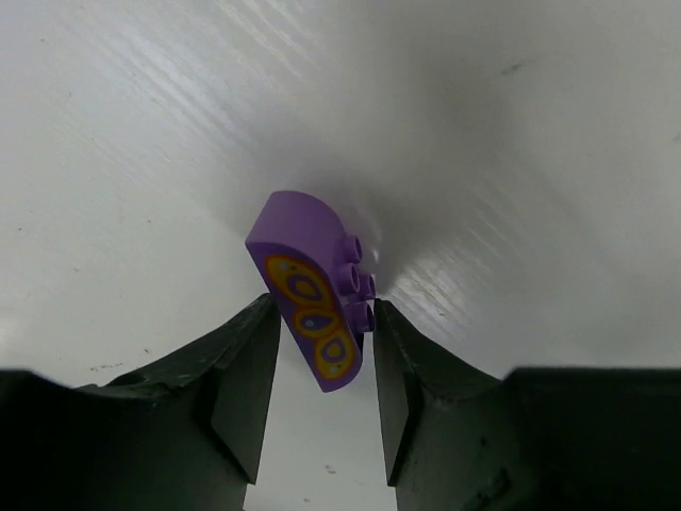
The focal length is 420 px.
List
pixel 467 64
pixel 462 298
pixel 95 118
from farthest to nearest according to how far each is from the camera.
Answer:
1. pixel 462 298
2. pixel 95 118
3. pixel 467 64

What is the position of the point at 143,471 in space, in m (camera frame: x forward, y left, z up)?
(0.056, 0.027, -0.029)

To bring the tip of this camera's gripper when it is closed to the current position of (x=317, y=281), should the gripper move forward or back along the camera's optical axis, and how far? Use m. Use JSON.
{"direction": "back", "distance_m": 0.025}

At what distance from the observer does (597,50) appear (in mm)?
106

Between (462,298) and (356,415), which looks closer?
(462,298)

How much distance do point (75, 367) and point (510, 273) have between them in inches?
8.12

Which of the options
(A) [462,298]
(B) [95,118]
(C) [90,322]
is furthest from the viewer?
(C) [90,322]

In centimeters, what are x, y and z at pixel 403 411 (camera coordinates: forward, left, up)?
(7.6, -1.2, -2.8)

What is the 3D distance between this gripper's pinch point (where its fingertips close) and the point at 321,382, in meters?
0.029

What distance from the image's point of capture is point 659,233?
132mm

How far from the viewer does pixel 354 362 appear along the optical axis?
14.6 centimetres

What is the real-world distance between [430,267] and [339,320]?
39mm

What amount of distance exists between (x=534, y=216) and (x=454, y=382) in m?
0.082

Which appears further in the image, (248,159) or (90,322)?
(90,322)

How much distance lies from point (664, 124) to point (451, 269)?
73 mm

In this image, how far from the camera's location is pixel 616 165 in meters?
0.122

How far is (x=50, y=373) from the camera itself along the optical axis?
0.689ft

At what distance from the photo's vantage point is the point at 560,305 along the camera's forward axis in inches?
5.97

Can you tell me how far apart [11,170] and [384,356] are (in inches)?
5.70

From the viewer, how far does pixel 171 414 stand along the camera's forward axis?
0.057 meters

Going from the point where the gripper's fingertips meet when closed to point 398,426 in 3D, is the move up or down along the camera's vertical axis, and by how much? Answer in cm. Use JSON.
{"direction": "down", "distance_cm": 1.7}

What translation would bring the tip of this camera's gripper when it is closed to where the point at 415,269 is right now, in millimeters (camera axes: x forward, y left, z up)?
(1, -33, 13)

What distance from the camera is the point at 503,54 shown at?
0.109 m

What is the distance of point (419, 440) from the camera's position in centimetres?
6.1

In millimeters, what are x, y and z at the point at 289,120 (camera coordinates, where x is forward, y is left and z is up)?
(125, 15, 42)

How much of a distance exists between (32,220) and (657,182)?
0.703 ft

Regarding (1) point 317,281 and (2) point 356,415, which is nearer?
(1) point 317,281
